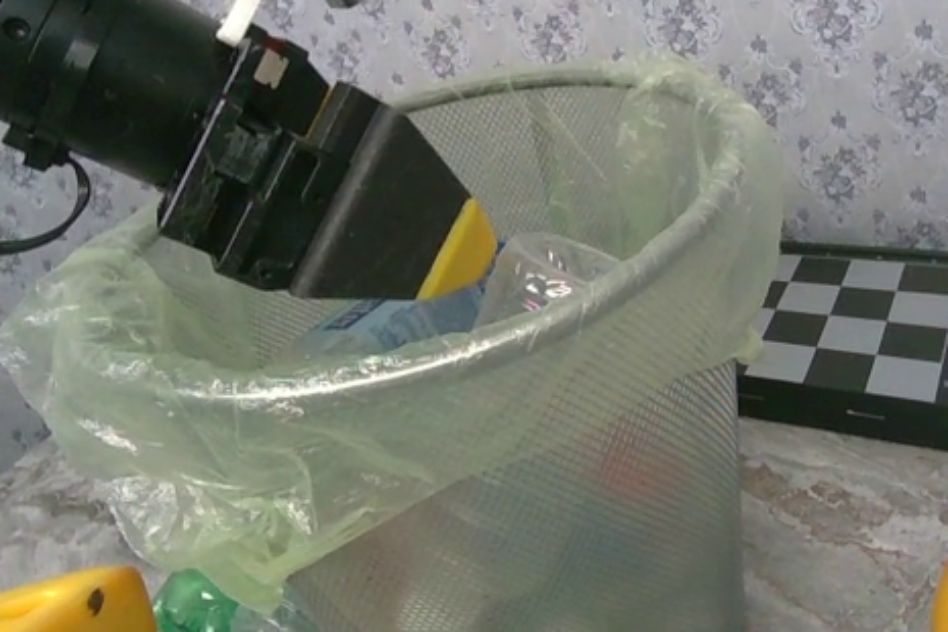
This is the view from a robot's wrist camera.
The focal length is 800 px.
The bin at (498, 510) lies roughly 16.5 centimetres from the fingertips.
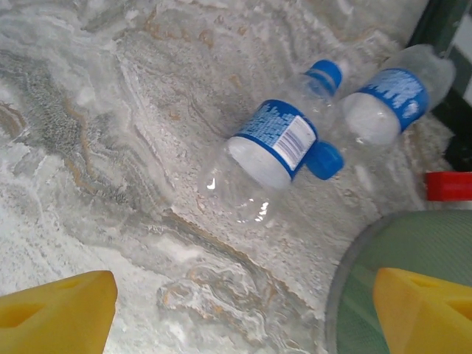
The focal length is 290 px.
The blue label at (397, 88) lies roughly 22.8 centimetres from the fingertips.
